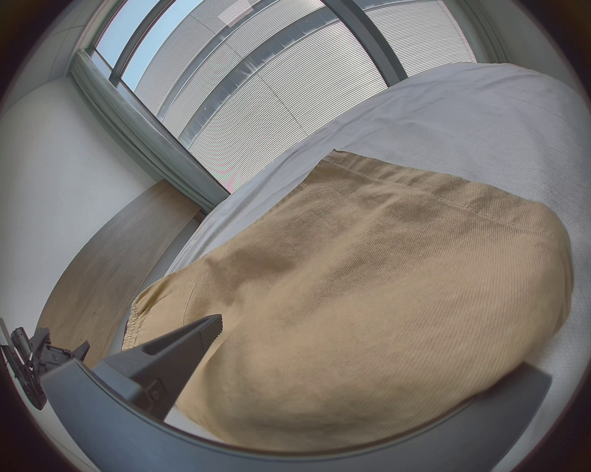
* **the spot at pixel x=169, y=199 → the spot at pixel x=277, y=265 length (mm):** 1257
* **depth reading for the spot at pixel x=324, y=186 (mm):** 161
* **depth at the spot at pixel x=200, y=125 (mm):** 841
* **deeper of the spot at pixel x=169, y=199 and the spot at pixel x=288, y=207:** spot at pixel x=169, y=199
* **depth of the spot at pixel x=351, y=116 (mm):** 444
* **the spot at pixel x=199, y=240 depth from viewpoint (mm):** 566
